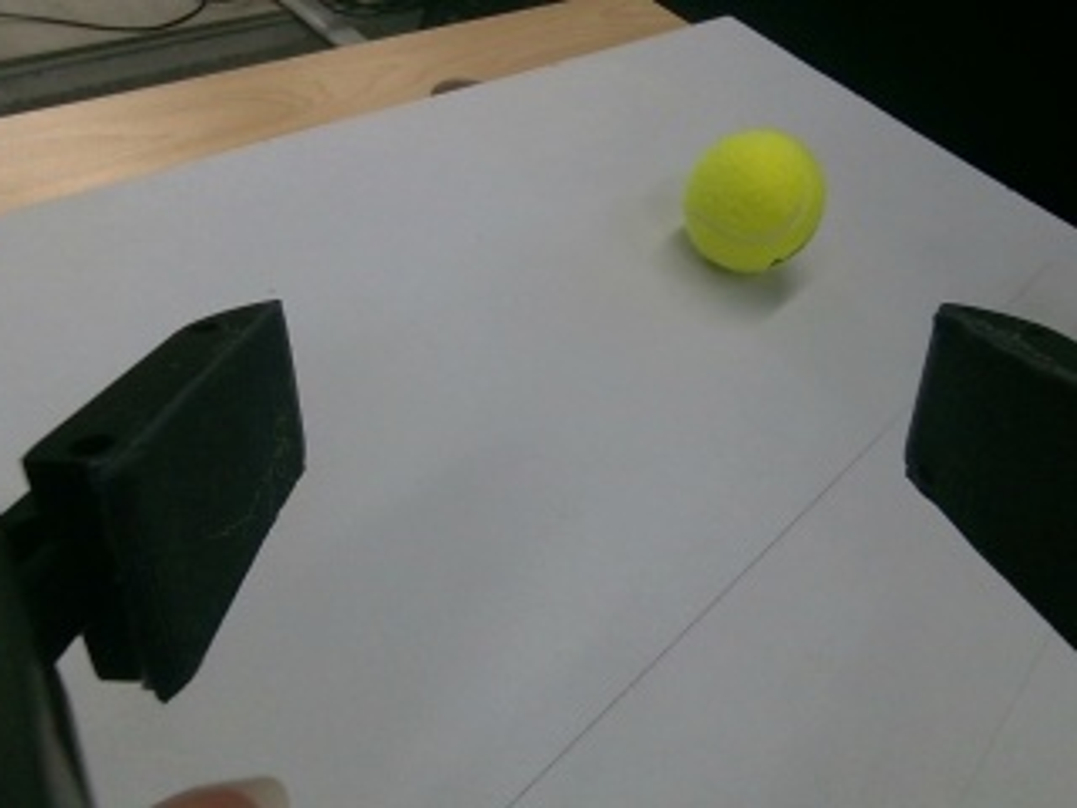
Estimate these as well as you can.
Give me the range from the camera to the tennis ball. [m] Roughly 0.322 m
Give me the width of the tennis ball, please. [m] Roughly 0.062 m
